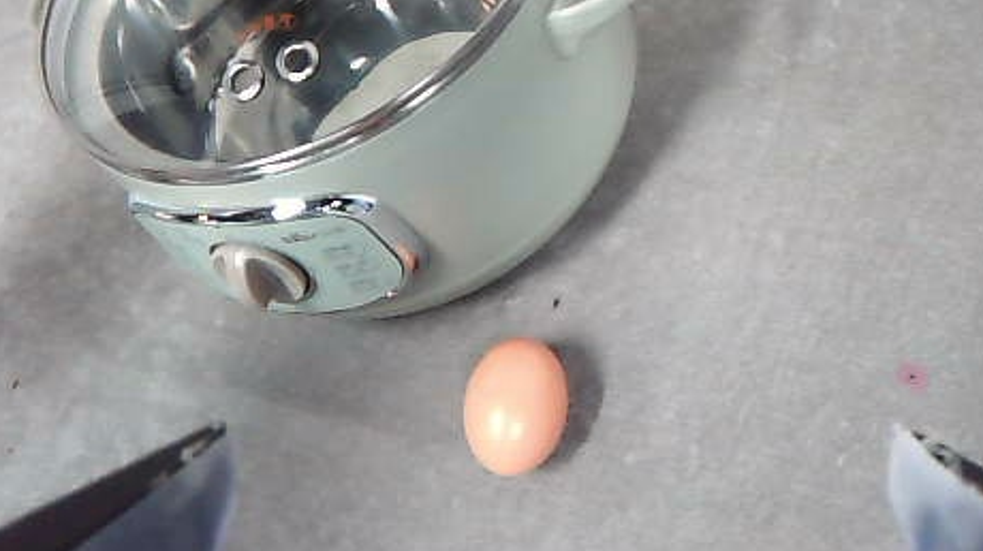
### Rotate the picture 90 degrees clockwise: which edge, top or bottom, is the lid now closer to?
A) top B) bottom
A)

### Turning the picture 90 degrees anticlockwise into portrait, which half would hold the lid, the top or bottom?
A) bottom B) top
A)

